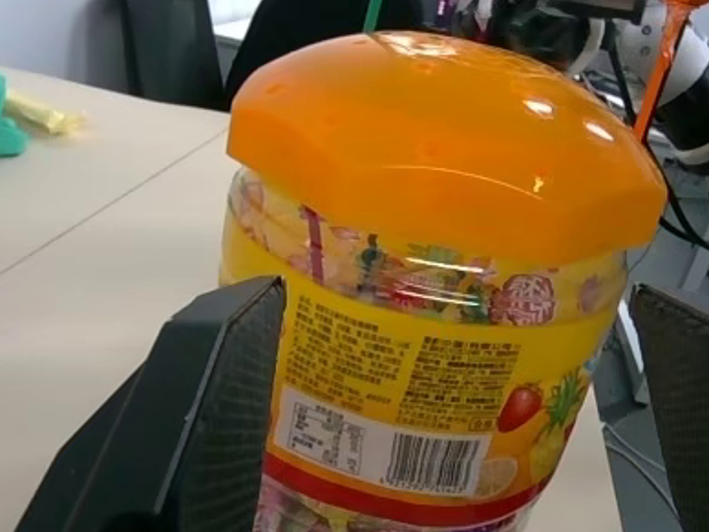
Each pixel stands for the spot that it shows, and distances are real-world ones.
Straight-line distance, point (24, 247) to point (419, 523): 0.36 m.
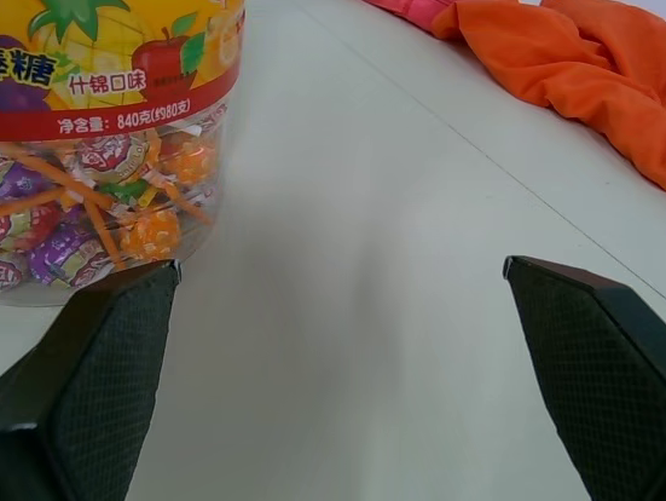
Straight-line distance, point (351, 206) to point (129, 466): 0.18 m.
